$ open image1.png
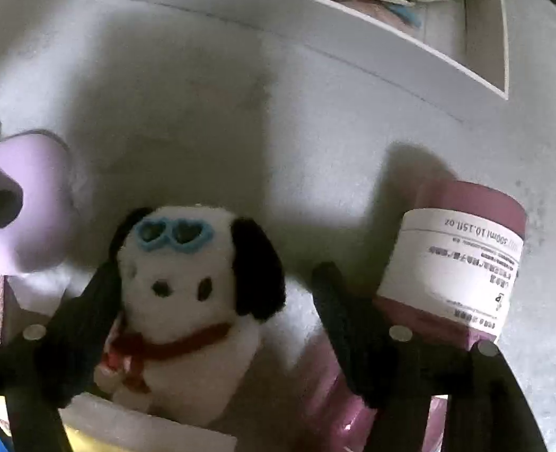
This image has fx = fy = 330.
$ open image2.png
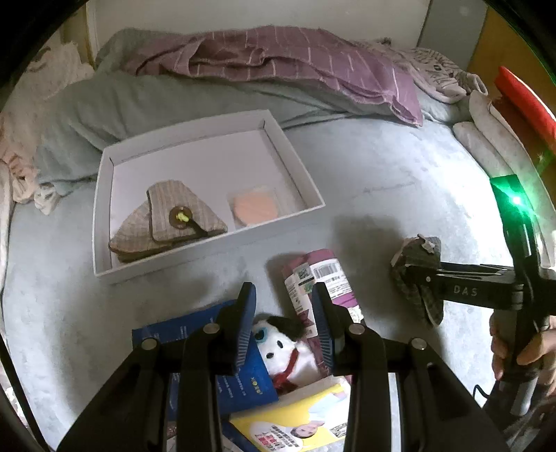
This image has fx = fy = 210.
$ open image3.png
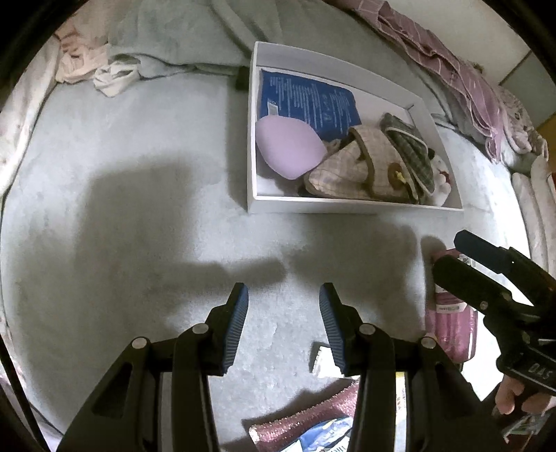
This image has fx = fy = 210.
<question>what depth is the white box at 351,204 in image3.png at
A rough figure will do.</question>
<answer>I'd say 16 centimetres.</answer>
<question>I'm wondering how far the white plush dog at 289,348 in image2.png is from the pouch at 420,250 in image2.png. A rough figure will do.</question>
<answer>Estimated: 18 centimetres.</answer>
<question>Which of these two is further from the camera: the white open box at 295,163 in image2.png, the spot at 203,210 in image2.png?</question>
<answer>That would be the white open box at 295,163 in image2.png.</answer>
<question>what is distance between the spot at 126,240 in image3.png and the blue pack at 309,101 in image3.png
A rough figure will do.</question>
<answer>About 23 centimetres, straight-line.</answer>
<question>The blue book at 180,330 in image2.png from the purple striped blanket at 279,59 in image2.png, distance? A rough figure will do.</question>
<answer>Best guess: 39 centimetres.</answer>
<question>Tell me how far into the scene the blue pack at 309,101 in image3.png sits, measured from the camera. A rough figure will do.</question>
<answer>That's 20 centimetres.</answer>
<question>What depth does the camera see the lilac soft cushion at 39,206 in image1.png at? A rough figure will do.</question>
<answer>Roughly 11 centimetres.</answer>
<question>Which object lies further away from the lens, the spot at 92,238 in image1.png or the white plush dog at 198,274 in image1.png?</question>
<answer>The spot at 92,238 in image1.png is further.</answer>
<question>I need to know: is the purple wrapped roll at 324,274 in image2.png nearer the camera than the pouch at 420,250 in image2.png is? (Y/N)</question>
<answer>Y</answer>
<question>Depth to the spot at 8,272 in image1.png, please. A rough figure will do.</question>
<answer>10 centimetres or so.</answer>
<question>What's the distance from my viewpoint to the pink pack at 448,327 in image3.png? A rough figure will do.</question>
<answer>About 16 centimetres from the camera.</answer>
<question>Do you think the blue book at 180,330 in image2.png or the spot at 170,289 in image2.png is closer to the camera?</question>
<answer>The blue book at 180,330 in image2.png is closer to the camera.</answer>
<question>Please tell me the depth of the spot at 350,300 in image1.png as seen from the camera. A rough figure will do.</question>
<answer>Maybe 10 centimetres.</answer>
